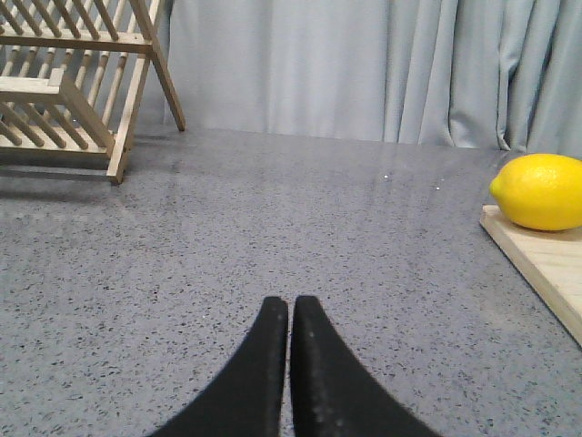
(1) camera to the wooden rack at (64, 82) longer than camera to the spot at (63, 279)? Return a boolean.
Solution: true
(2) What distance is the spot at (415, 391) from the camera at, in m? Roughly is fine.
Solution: approx. 0.22 meters
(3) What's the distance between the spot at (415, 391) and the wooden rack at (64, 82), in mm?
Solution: approx. 345 millimeters
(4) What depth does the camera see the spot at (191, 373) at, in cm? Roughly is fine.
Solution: approx. 23 centimeters
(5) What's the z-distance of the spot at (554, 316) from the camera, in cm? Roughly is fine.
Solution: approx. 29 centimeters
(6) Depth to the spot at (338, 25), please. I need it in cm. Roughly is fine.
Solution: approx. 70 centimeters
